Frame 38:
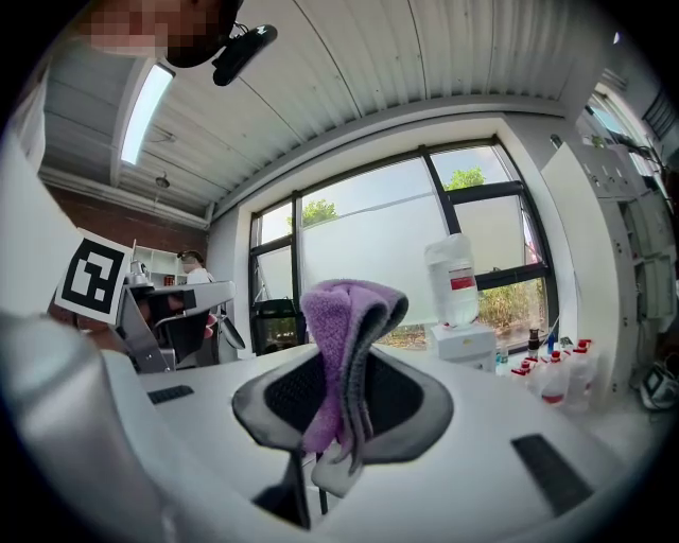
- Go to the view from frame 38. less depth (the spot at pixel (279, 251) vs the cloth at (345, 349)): the cloth at (345, 349)
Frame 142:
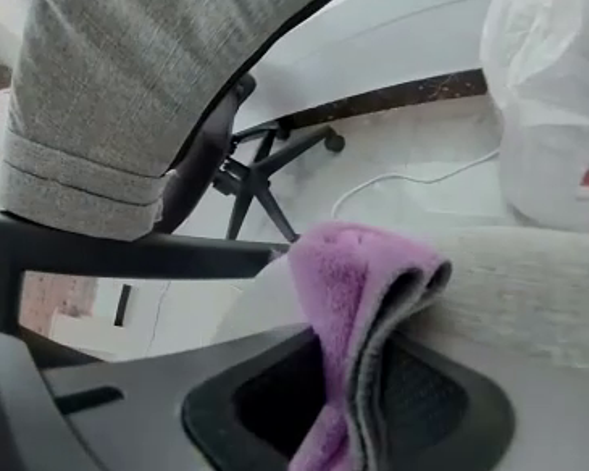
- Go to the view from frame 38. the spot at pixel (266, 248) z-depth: 218 centimeters
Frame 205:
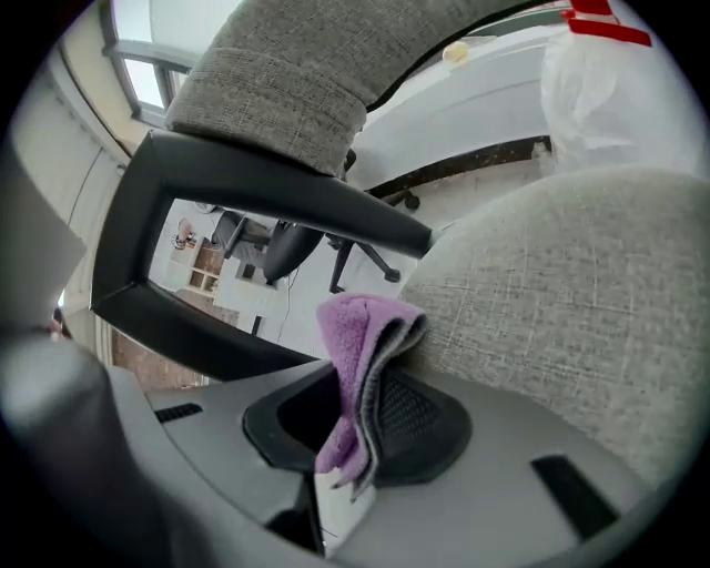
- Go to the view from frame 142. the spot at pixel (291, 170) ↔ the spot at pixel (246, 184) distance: 23 centimeters
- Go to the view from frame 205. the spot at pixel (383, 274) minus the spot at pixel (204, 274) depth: -124 centimeters
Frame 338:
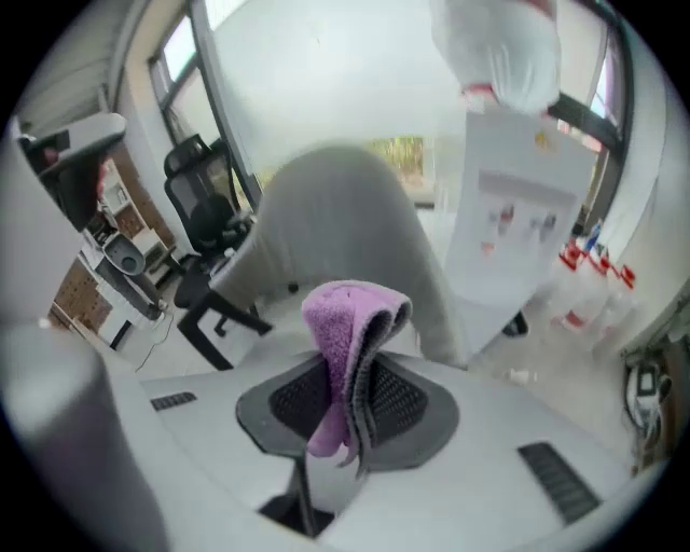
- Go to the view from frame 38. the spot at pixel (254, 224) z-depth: 239 centimeters
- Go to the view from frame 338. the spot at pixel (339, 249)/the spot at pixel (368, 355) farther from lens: the spot at pixel (339, 249)
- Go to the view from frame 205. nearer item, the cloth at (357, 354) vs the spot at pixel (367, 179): the cloth at (357, 354)
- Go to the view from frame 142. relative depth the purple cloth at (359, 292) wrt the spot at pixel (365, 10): -32 centimeters
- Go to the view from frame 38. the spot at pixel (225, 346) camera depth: 161 centimeters
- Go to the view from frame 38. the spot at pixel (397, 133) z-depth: 125 centimeters
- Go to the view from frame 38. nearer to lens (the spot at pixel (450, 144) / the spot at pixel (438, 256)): the spot at pixel (438, 256)
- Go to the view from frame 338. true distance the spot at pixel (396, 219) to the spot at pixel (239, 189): 148 centimeters
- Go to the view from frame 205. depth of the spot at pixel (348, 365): 9 centimeters
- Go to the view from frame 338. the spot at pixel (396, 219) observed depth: 22 centimeters
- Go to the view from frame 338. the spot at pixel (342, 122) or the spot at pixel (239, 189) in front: the spot at pixel (342, 122)
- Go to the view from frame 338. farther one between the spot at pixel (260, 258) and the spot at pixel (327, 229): the spot at pixel (260, 258)
